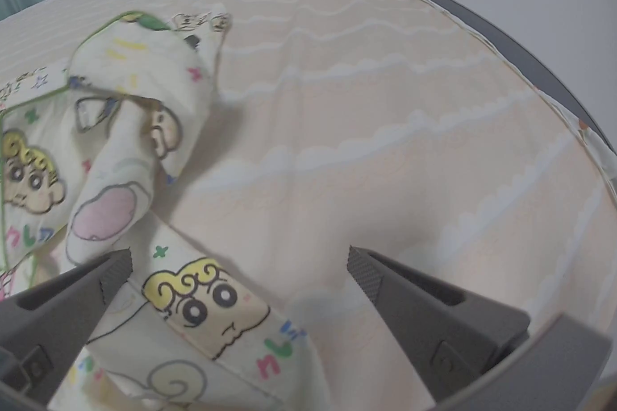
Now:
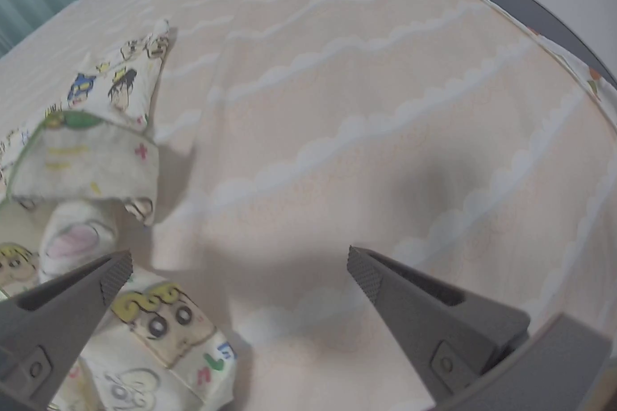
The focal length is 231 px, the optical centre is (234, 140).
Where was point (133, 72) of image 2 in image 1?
[195, 38]
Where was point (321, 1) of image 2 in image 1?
[371, 24]
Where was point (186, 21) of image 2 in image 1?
[241, 12]
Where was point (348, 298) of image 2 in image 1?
[433, 256]
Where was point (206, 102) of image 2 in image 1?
[279, 77]
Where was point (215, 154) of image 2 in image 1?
[295, 122]
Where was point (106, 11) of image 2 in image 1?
out of view
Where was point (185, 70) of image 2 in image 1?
[248, 49]
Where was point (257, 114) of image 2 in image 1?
[332, 97]
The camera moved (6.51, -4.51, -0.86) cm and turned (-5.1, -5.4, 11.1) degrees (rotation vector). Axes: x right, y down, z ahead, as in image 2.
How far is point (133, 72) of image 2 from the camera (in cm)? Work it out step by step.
Match in image 1: (195, 38)
Lens distortion: too large to triangulate
Estimated depth ≈ 22.6 cm
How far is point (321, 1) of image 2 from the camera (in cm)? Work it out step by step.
Match in image 1: (371, 24)
Lens distortion: too large to triangulate
Estimated depth ≈ 22.7 cm
